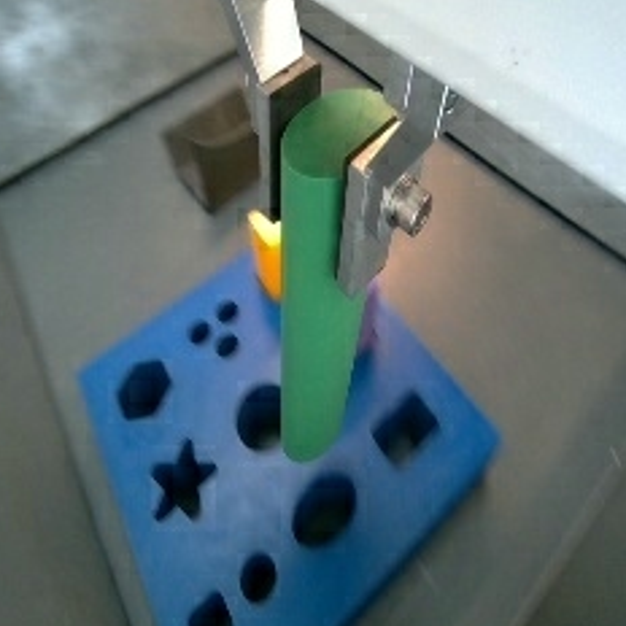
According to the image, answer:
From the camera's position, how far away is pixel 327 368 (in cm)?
17.8

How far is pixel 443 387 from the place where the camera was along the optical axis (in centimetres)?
31.1

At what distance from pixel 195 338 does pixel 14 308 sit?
0.702 feet

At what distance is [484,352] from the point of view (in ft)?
1.261

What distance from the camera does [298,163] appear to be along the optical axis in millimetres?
125

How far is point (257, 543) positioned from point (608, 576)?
0.207 m

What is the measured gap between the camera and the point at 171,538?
0.265 m

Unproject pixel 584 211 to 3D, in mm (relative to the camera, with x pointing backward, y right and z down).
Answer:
(-448, 281, -79)

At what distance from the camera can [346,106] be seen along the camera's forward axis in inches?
5.51

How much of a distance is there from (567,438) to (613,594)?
120mm

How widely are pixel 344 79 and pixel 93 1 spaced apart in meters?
0.365

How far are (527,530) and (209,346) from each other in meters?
0.259

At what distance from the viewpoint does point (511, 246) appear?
1.460ft

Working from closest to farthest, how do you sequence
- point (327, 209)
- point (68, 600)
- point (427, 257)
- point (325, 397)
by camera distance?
point (327, 209) < point (325, 397) < point (68, 600) < point (427, 257)

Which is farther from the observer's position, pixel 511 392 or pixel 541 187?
pixel 541 187

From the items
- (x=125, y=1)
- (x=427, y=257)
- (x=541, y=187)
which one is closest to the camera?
(x=427, y=257)

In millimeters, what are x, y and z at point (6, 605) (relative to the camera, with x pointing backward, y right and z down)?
(-241, -183, 132)

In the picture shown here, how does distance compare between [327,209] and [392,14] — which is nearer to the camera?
[392,14]

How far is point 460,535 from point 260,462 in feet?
0.495

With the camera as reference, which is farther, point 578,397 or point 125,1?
point 125,1

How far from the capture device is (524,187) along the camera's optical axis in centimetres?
48.2

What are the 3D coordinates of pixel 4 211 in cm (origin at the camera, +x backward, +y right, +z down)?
(-51.2, -39.0, -9.6)

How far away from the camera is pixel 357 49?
2.053ft
